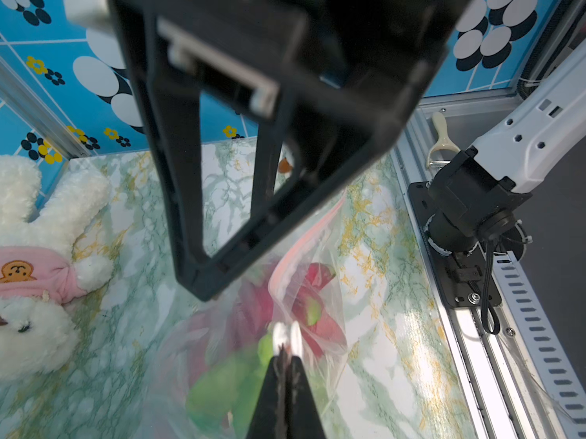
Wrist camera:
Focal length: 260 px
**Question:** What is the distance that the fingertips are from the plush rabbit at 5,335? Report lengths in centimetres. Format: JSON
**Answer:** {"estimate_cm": 41.4}

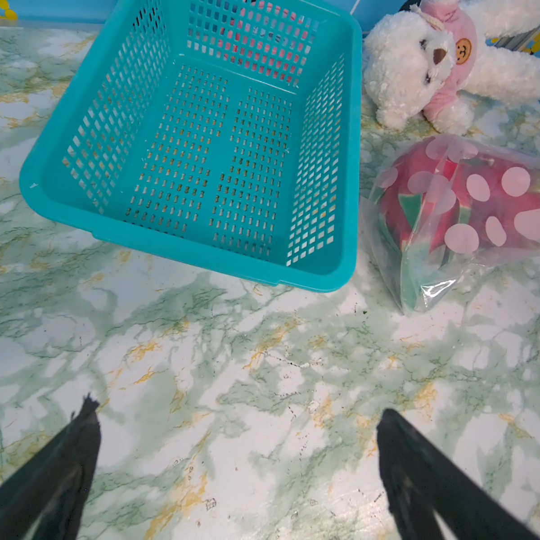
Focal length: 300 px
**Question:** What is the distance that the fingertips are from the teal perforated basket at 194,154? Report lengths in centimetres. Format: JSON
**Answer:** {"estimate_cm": 33.4}

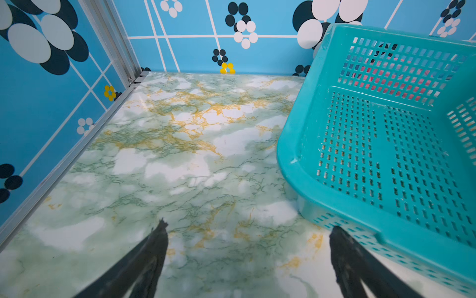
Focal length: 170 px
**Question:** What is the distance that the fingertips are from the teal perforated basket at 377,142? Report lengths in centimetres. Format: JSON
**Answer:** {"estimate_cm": 26.7}

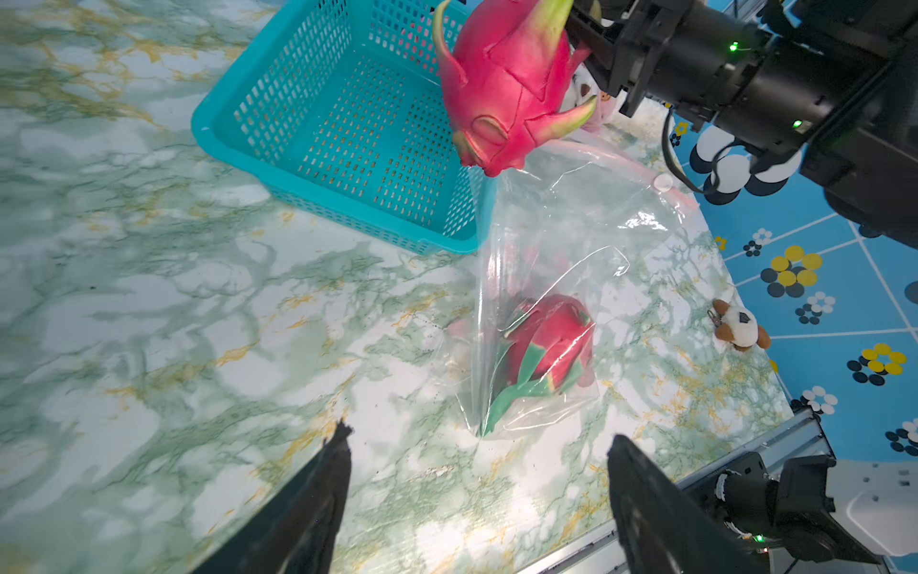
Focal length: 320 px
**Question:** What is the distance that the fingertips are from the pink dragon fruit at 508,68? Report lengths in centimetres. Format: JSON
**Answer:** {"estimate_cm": 21.7}

